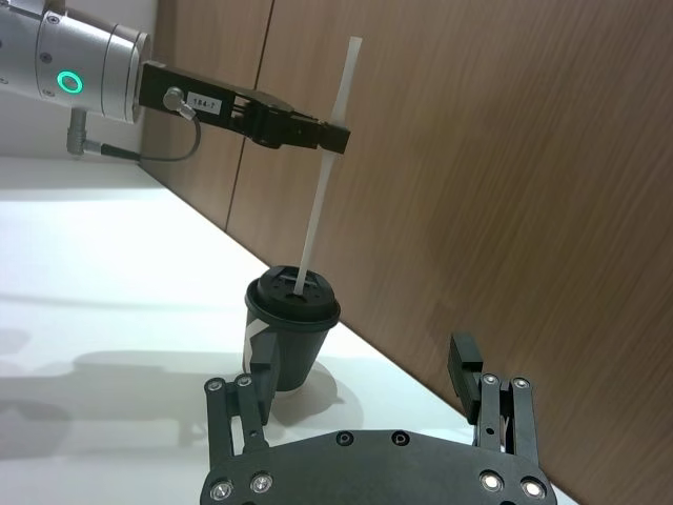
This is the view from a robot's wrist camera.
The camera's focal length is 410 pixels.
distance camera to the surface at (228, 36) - 66.7 centimetres
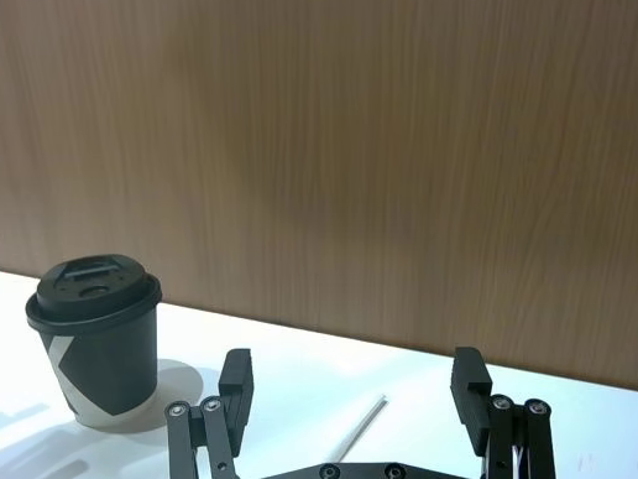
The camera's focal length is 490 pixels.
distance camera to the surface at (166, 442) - 34.6 centimetres
